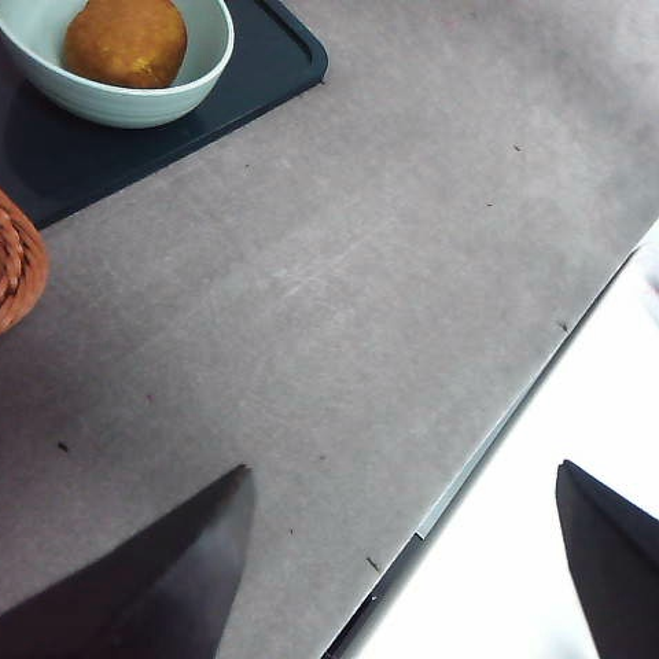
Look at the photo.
How much further along its pointing direction must the tool tip go to reach the level of the golden oval fruit at pixel <126, 39>? In mm, please. Answer in a sentence.
The approach-axis offset between the TCP and the golden oval fruit at pixel <126, 39> is 264 millimeters.
The golden oval fruit at pixel <126, 39> is to the right of the end effector, true? Reply YES or NO.
NO
Lateral shift needed to align the end effector with the bowl at pixel <40, 70>? In mm, please. Answer in a sentence.
Lining my fingers up with the bowl at pixel <40, 70> takes a sideways move of 179 millimeters to the left.
how far forward must the claw go to be level with the bowl at pixel <40, 70>
In mm, please. Answer in a sentence.
Moving straight along its axis, the tool tip reaches the level of the bowl at pixel <40, 70> after 224 millimeters.
In the tool frame, what's the up-or-down component of the offset to the bowl at pixel <40, 70> from the tool axis? In mm, please. Answer in a sentence.
According to the wrist camera, the bowl at pixel <40, 70> sits relative to the claw's center line at 83 millimeters up.
